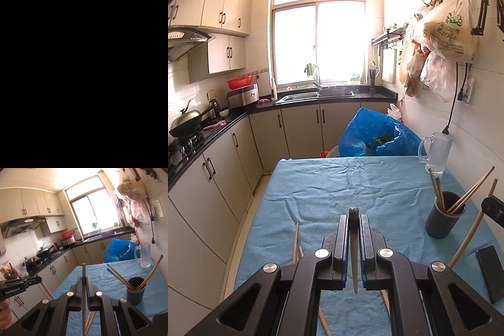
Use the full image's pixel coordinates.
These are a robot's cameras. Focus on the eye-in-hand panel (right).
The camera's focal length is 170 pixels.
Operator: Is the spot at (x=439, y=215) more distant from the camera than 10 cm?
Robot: Yes
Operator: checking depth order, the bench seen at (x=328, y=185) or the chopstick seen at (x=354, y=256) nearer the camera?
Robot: chopstick
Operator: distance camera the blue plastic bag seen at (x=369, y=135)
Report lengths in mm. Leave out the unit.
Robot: 929
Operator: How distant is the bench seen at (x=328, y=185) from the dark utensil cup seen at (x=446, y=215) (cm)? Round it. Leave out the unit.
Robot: 37
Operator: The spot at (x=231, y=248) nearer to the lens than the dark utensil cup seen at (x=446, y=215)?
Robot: No
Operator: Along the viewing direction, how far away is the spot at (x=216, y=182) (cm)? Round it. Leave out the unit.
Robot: 98
